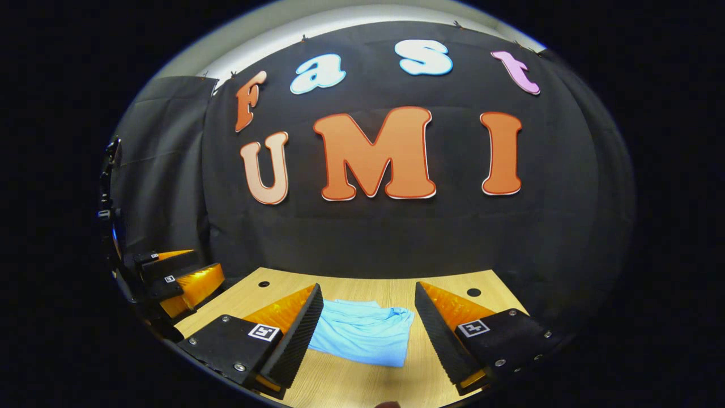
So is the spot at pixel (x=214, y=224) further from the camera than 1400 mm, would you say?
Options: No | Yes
No

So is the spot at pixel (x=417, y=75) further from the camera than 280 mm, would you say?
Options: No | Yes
Yes

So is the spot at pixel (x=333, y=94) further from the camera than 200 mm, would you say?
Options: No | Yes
Yes

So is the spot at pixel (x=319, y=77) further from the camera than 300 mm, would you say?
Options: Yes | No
Yes

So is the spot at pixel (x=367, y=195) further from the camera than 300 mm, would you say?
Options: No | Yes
Yes

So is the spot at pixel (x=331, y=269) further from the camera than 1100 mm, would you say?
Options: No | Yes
No

